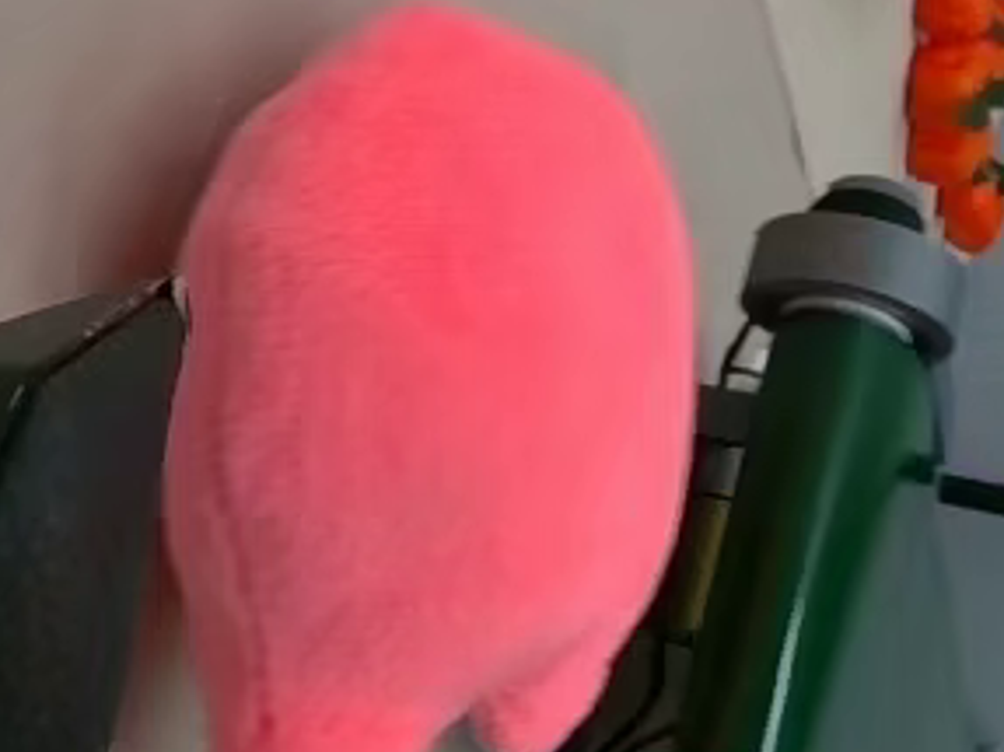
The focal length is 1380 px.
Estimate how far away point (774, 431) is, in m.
0.237
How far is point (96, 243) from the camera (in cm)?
14.2
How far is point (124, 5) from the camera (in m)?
0.141
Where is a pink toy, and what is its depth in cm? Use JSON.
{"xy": [428, 438], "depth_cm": 13.5}
